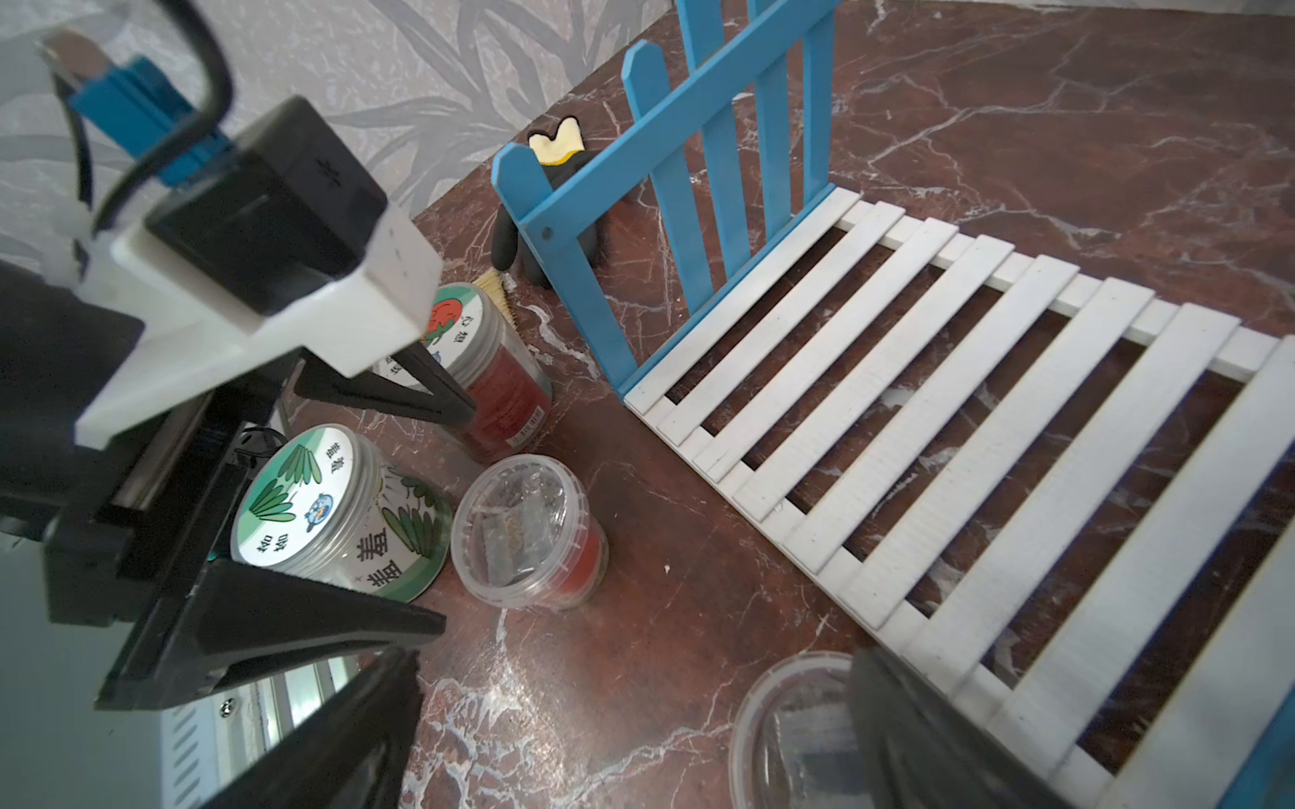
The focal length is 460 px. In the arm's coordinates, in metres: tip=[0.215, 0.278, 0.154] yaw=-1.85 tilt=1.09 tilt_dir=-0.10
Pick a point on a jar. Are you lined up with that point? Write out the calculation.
Jar: pixel (339, 520)
Spot straight below the gripper: (739, 708)
Offset right in the image: about -0.182 m
Offset up in the image: about 0.074 m
Image right, in the arm's axes = (cos(yaw), sin(yaw)) = (cos(-1.85), sin(-1.85)) = (-0.276, -0.961)
Image up, in the arm's axes = (-sin(yaw), cos(yaw)) = (0.961, -0.276)
Move = offset right * image right + offset up * image up = -0.182 * (-0.276, -0.961) + 0.074 * (0.961, -0.276) = (0.121, 0.154) m
New position = tip + move = (0.215, 0.278) + (0.121, 0.154) = (0.336, 0.432) m
Distance to move = sqrt(0.121^2 + 0.154^2) = 0.196 m
Lined up (within 0.02 m)? 0.196 >= 0.02, so no
